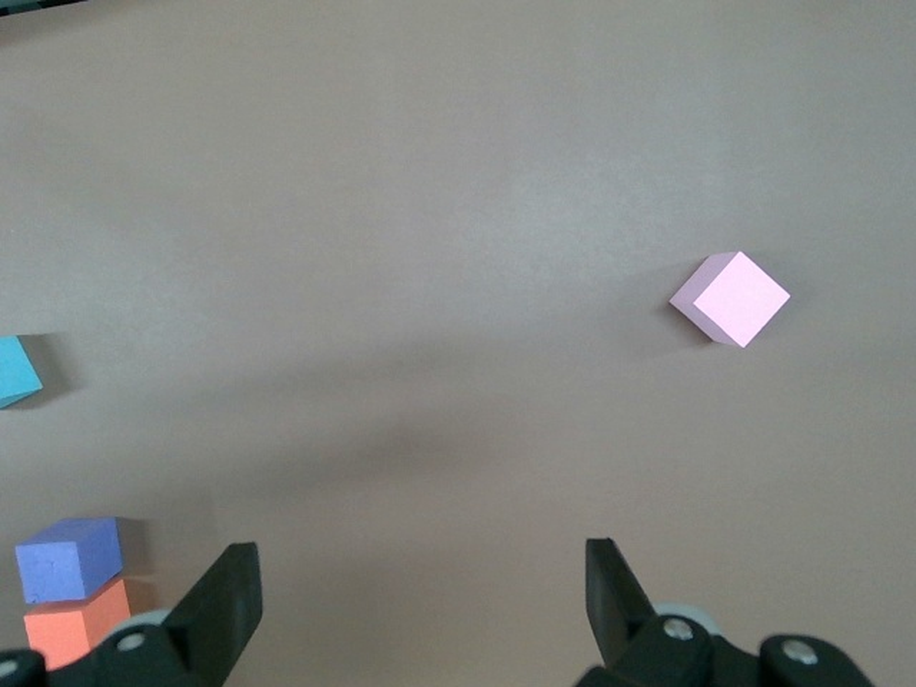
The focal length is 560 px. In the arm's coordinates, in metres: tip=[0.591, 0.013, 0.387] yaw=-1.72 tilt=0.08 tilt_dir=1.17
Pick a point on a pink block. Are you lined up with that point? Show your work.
Pink block: at (730, 296)
Spot straight below the gripper: (476, 366)
Error right in the image ~ 0.220 m
Error up in the image ~ 0.069 m
Image right, in the arm's axes = (cos(yaw), sin(yaw)) = (cos(-1.72), sin(-1.72)) = (-0.149, -0.989)
Image up, in the arm's axes = (-sin(yaw), cos(yaw)) = (0.989, -0.149)
Move = error right * image right + error up * image up = 0.220 * (-0.149, -0.989) + 0.069 * (0.989, -0.149) = (0.035, -0.228) m
New position = tip + move = (0.591, 0.013) + (0.035, -0.228) = (0.626, -0.215) m
Length of the move = sqrt(0.035**2 + (-0.228)**2) = 0.231 m
Lined up (within 0.02 m)? 0.231 >= 0.02, so no
